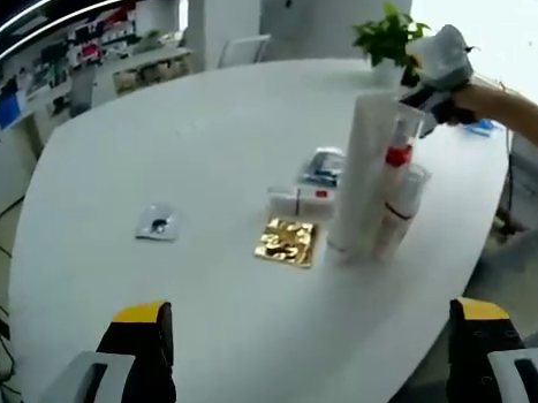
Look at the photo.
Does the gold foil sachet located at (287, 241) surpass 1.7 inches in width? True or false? True.
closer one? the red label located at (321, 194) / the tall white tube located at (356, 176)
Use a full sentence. Between the red label located at (321, 194) and the tall white tube located at (356, 176), the lens is nearest to the tall white tube.
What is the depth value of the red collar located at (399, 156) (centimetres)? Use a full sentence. From the lens, the red collar located at (399, 156) is about 20.6 centimetres away.
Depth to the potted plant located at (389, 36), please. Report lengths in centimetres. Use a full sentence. The potted plant located at (389, 36) appears at a camera distance of 79.0 centimetres.
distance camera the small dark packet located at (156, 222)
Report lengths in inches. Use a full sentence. Relative to the camera, the small dark packet located at (156, 222) sits at a depth of 11.1 inches.
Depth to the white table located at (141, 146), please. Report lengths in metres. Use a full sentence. From the viewpoint of this photo, the white table located at (141, 146) is 0.424 metres away.
